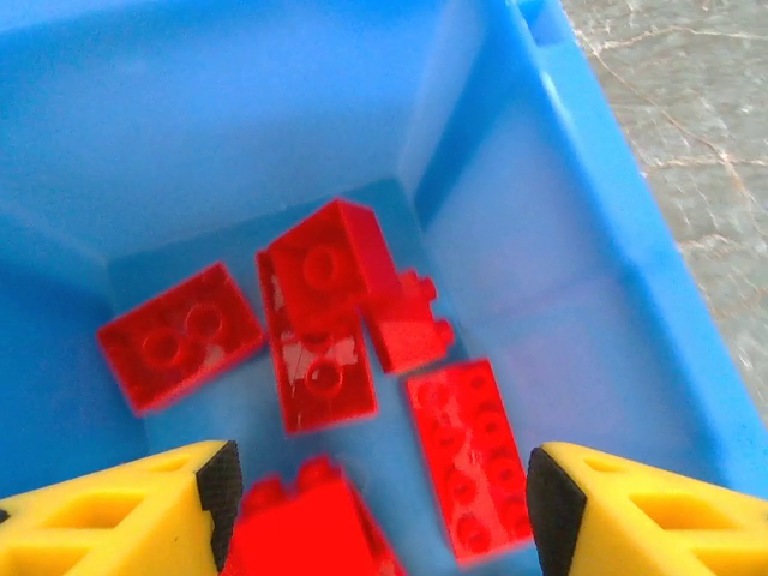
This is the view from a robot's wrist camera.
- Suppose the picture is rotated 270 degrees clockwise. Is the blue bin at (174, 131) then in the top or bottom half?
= bottom
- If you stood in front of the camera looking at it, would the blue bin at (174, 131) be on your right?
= yes
